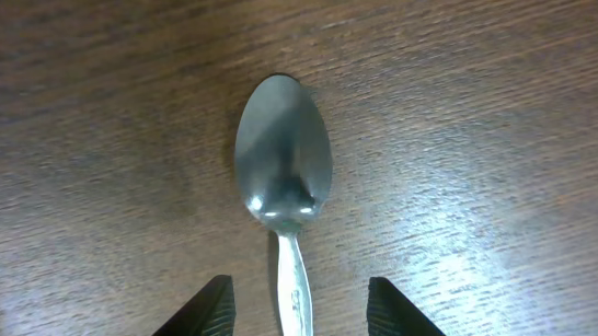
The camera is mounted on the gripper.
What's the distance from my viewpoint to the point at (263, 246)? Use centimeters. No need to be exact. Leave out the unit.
12
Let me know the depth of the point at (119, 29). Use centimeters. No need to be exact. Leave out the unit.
9
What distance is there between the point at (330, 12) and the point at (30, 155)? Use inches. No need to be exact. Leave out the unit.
4
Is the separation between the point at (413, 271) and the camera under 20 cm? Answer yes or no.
Yes.
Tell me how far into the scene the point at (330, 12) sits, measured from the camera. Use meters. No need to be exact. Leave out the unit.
0.09
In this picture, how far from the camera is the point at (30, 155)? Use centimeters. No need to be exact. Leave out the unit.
10
